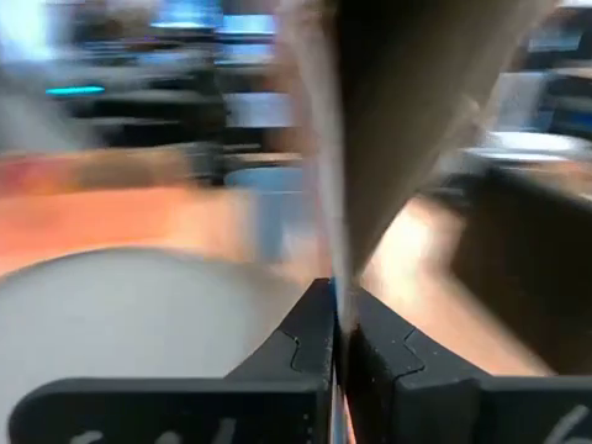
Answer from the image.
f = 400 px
Looking at this photo, what's the depth of the spot at pixel (x=0, y=85)? I need it in meters.
0.563 metres

Less than 0.53 metres from the camera: is that where the spot at pixel (x=576, y=357) is?
yes

Please determine whether the spot at pixel (x=305, y=326) is closer to the camera than the spot at pixel (x=35, y=120).
yes

For this image, is the camera closer to the spot at pixel (x=294, y=348) or not, when compared with the spot at pixel (x=221, y=267)?
yes

Please tell me the depth of the spot at pixel (x=239, y=217) as seen from the camera. I need it in meters.
0.598 metres

